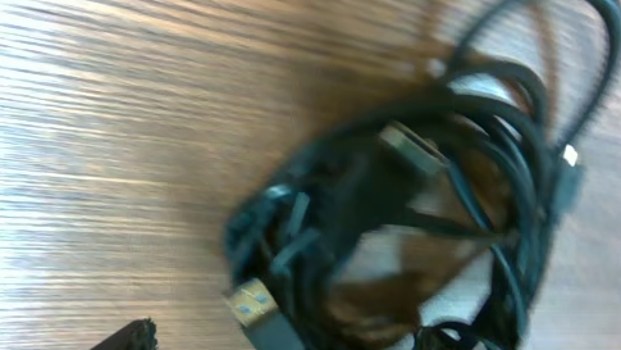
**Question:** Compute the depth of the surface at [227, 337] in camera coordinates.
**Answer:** about 164 mm

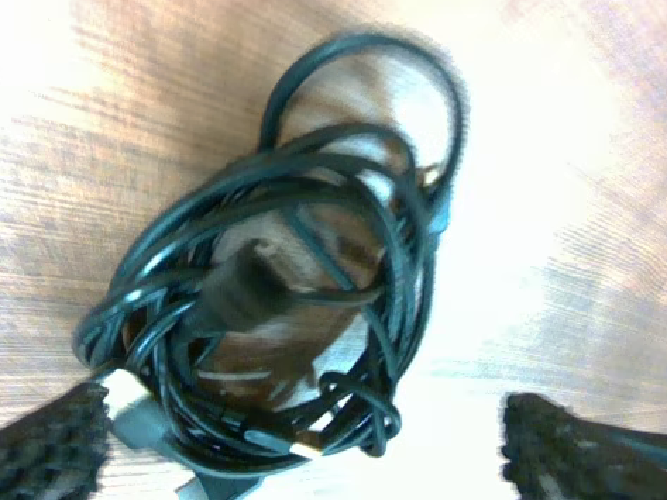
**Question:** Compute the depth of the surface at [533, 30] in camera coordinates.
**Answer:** about 185 mm

